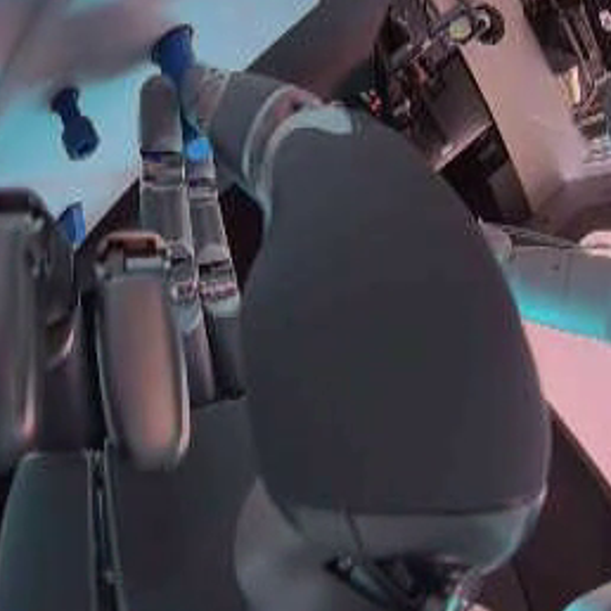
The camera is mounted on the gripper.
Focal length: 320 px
Q1. The surface at (474, 17) — depth? Answer in a sentence.
A1. Its depth is about 40.0 inches.

Q2. Please tell me the depth of the surface at (422, 95) as seen from the camera. Tell me briefly.
A2. Roughly 48.9 inches.

Q3. What distance is there between the surface at (422, 95) and the surface at (1, 176)? Answer in a sentence.
A3. It's about 59.2 inches.

Q4. Quick check: how far is the surface at (110, 174) from the surface at (294, 43)? Tell me briefly.
A4. 6.7 inches or so.

Q5. Work out how far the surface at (474, 17) is from the surface at (510, 202). Answer in a sentence.
A5. It's about 80.2 inches.

Q6. Please tell me whether the surface at (503, 162) or the surface at (294, 43) is farther from the camera. Answer in a sentence.
A6. The surface at (503, 162) is deeper.

